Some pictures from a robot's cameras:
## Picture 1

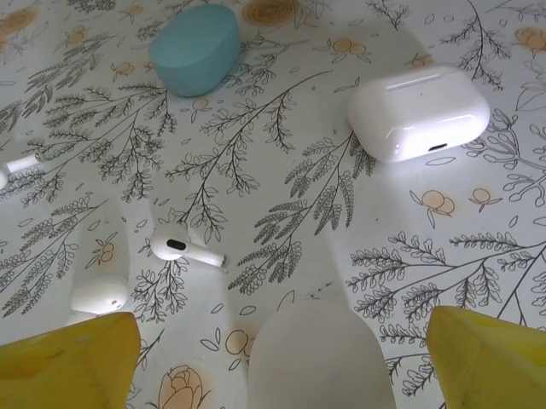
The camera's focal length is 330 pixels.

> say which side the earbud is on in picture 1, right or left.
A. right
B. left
B
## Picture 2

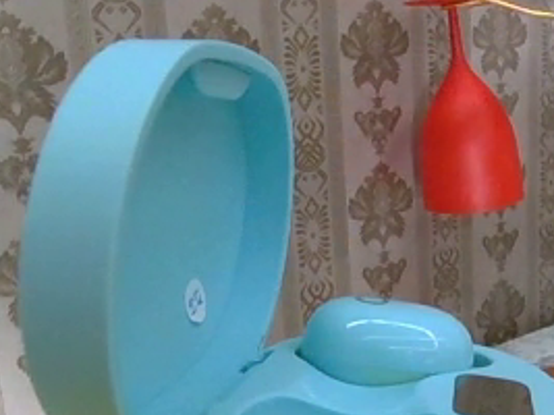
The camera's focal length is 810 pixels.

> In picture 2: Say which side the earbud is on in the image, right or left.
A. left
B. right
B
